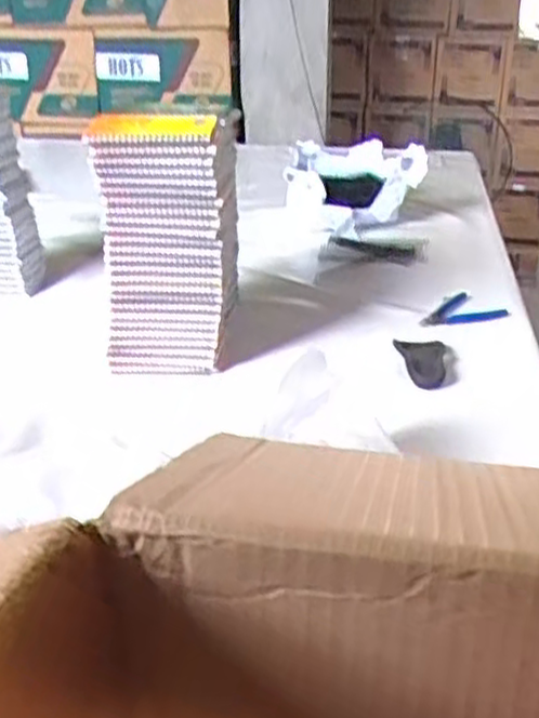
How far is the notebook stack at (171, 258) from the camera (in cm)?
98.9
